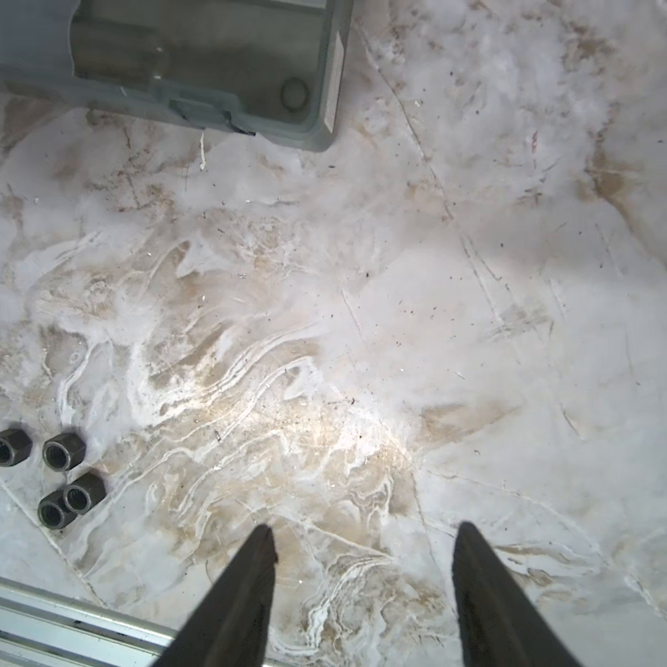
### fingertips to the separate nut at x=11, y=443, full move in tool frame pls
left by 23.1cm, then down by 8.5cm, then forward by 13.0cm

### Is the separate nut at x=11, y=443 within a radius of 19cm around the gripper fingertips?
nope

